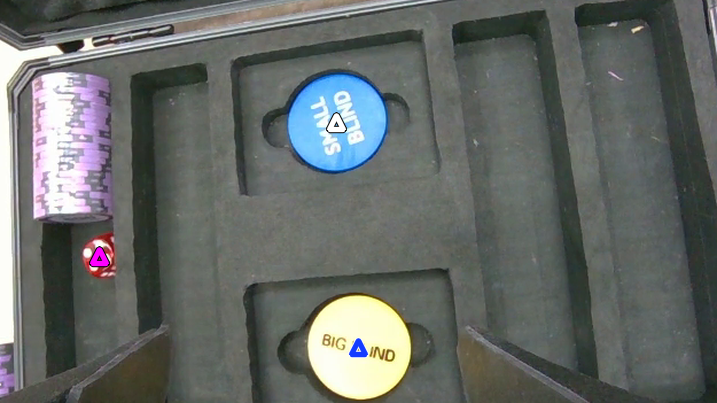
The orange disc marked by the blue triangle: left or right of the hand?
Right
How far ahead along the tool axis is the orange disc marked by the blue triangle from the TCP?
Around 4.6 centimeters
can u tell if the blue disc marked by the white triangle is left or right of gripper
Right
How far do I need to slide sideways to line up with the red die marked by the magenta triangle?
Left: 10.6 centimeters
